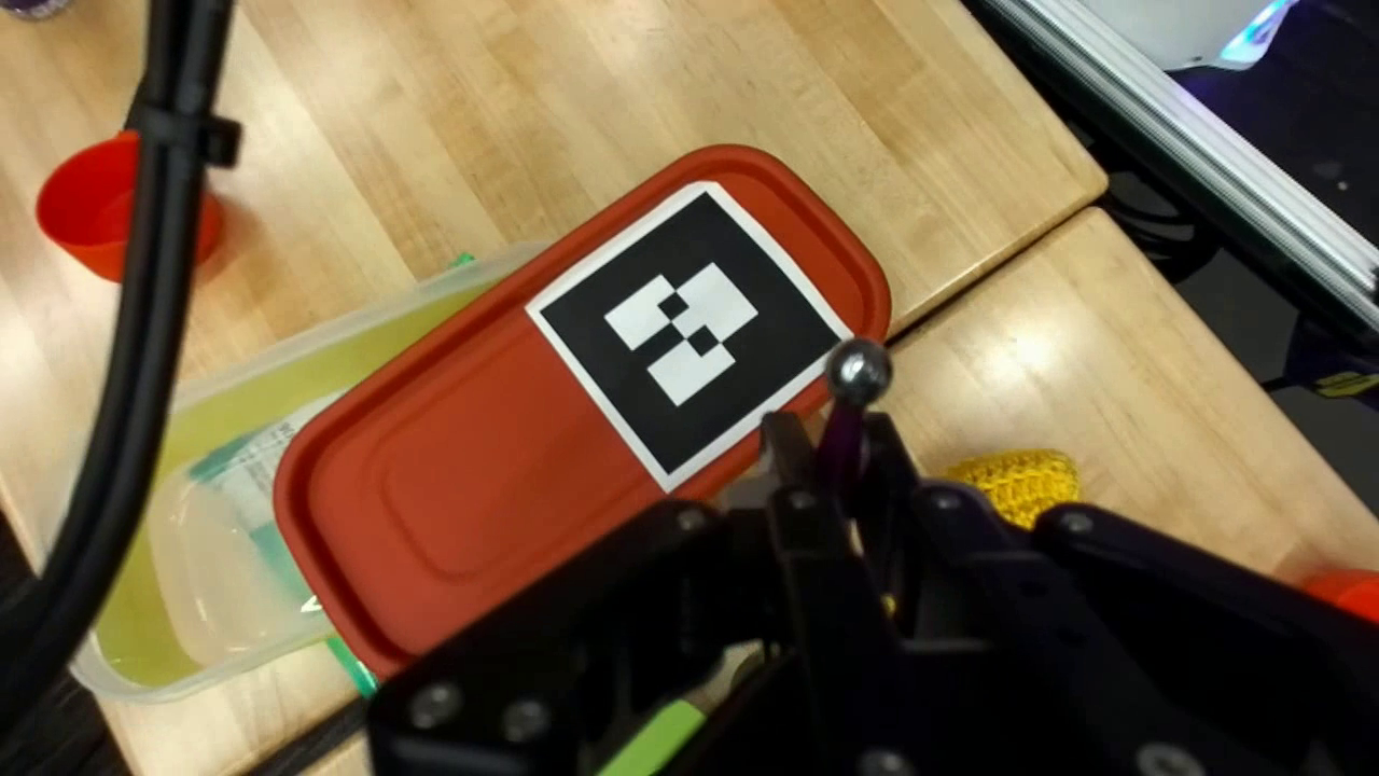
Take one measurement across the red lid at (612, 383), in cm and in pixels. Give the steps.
Actual size ≈ 23.5 cm
Opposite edges: (314, 590), (843, 223)
Size in the image = √((843 − 314)² + (590 − 223)²) = 644 px
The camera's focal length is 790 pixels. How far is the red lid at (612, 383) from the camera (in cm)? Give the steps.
Depth = focal length × actual size / size in the image = 790 × 23.5 / 644 = 28.8 cm
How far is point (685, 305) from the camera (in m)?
0.308
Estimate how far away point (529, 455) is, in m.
0.294
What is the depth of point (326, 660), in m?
0.388
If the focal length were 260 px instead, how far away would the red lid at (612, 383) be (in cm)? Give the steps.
Depth = focal length × actual size / size in the image = 260 × 23.5 / 644 = 9.5 cm
